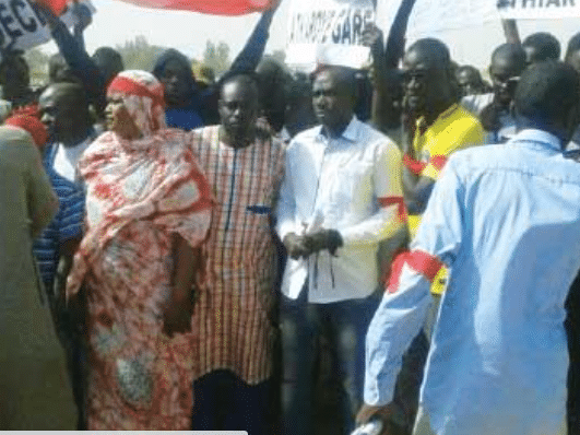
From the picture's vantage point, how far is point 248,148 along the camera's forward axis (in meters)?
5.69

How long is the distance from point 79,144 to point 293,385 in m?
1.45

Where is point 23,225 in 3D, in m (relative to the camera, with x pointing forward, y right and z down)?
(4.54, -0.93, 0.03)

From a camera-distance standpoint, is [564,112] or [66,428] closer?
[564,112]

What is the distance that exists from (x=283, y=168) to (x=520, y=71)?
52.4 inches

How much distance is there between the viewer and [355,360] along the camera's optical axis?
5.53m

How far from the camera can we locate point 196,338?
5.68 m

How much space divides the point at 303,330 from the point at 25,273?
4.85ft

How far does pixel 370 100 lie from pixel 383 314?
3415mm

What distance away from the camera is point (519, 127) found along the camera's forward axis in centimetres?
387

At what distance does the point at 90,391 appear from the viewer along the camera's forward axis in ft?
17.8

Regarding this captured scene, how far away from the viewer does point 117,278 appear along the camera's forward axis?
5306 millimetres

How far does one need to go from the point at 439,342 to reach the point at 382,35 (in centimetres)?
293

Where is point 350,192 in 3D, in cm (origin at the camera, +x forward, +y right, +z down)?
(550, 26, -11)

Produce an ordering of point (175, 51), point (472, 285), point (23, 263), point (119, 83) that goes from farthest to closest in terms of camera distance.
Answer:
point (175, 51) > point (119, 83) > point (23, 263) > point (472, 285)

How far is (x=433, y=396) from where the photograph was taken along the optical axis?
381 cm

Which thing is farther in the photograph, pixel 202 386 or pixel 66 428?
pixel 202 386

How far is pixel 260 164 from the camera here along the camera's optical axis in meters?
5.69

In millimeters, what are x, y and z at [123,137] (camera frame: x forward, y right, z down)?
(5372, -690, -334)

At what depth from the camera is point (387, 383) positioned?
3.69 meters

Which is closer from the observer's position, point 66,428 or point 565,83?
point 565,83

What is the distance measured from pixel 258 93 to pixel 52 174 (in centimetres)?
101

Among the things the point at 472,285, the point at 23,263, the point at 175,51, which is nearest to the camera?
the point at 472,285
